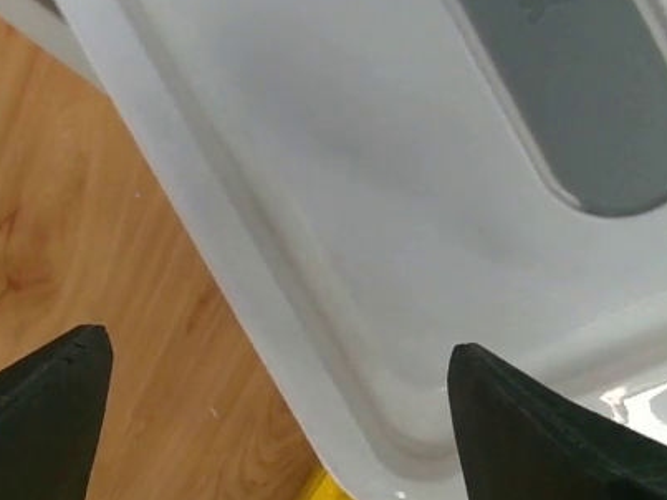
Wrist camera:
* **farther from lens, the point at (227, 326) or the point at (606, 341):** point at (227, 326)
* **closest between the point at (103, 206) and the point at (560, 93):** point at (560, 93)
* **larger camera distance the point at (209, 487) or the point at (532, 413):** point at (209, 487)
